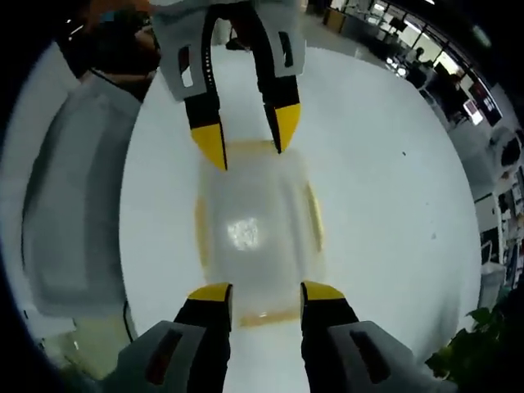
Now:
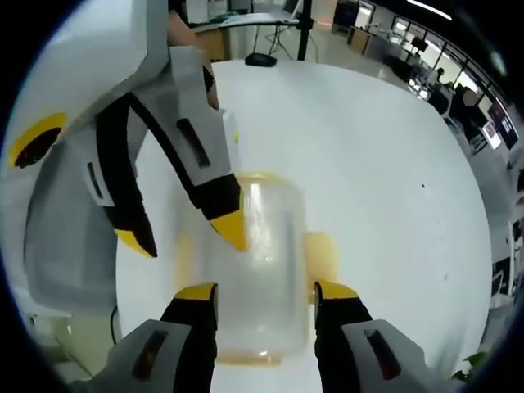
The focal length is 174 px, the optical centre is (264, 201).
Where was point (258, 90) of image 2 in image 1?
[243, 72]
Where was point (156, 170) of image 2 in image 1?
[152, 155]
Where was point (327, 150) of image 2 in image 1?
[313, 124]
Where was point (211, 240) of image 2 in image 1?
[216, 212]
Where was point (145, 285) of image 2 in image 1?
[153, 269]
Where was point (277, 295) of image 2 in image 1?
[284, 257]
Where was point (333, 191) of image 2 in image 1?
[323, 160]
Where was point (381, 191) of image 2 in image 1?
[365, 159]
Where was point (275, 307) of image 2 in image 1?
[284, 269]
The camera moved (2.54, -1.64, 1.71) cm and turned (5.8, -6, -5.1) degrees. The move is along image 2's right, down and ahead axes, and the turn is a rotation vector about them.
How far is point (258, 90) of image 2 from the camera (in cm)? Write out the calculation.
Match in image 1: (243, 72)
Lens distortion: too large to triangulate
Depth by eye ≈ 34.3 cm
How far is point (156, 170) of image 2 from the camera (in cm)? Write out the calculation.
Match in image 1: (152, 155)
Lens distortion: too large to triangulate
Depth by eye ≈ 25.1 cm
